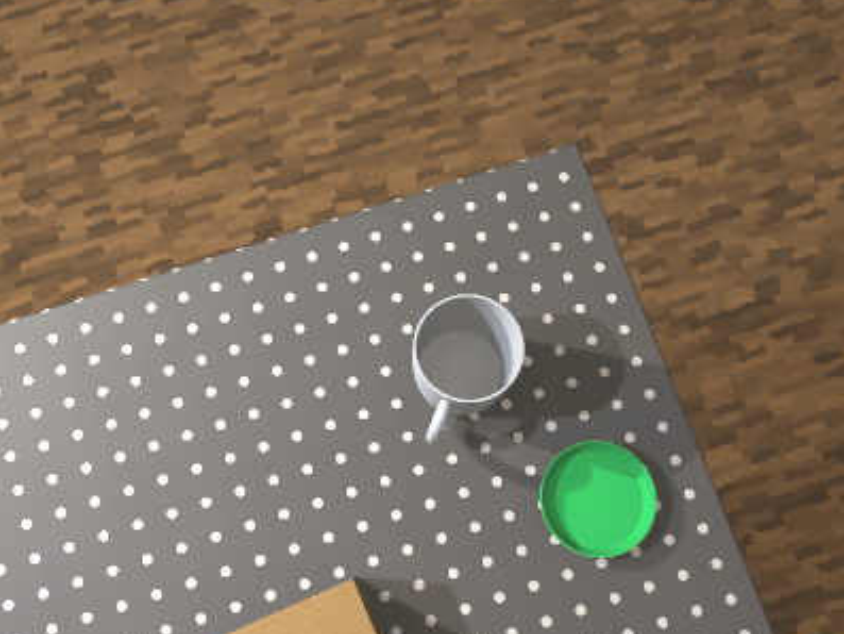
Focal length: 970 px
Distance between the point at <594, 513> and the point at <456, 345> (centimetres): 17 cm
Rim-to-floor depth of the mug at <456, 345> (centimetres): 9 cm
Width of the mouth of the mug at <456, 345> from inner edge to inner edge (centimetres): 7 cm
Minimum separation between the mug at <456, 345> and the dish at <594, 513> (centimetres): 6 cm
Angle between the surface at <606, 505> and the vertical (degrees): 90 degrees
